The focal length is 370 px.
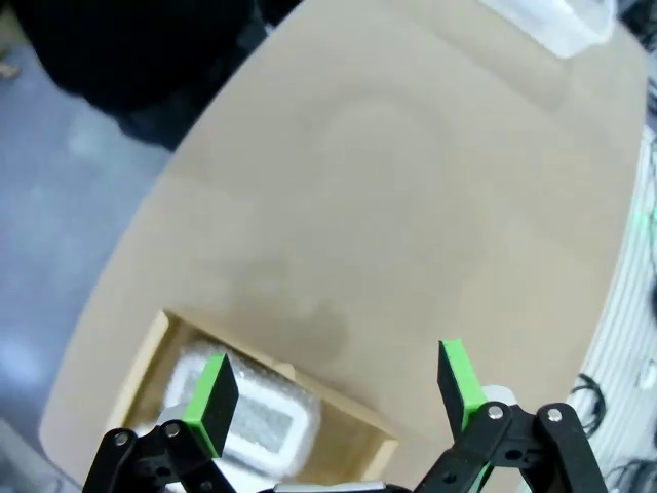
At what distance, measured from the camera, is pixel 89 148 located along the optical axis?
4.305 feet

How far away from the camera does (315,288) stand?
402 mm

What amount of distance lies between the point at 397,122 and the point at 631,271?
1.984 ft

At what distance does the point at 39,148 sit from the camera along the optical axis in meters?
1.29

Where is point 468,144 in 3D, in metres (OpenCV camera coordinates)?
(0.173, -0.138, 0.440)

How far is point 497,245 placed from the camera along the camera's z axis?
42.9 centimetres

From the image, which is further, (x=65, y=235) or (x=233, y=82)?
(x=65, y=235)

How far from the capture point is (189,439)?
92mm

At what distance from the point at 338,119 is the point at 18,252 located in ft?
5.28

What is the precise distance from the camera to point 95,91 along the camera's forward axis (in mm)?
445

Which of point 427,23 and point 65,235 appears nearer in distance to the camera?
point 427,23

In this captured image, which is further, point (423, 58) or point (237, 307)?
point (423, 58)

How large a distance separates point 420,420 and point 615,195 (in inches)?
17.69

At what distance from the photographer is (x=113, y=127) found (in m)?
1.33

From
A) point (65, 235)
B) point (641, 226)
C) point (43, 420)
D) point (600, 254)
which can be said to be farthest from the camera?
point (65, 235)

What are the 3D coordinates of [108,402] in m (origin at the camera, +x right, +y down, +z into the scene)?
(-0.266, 0.177, 0.361)

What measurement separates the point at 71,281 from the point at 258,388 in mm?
1343

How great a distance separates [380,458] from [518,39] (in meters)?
0.61

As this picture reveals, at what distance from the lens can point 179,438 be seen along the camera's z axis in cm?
9.1

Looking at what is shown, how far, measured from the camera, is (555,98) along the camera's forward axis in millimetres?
468

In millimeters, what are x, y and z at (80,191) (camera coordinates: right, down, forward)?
(-1046, -254, 1287)

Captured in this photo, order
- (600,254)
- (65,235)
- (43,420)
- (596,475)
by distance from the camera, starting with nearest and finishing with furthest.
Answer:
(596,475)
(43,420)
(600,254)
(65,235)

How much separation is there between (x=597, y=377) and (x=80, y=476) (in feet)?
2.86
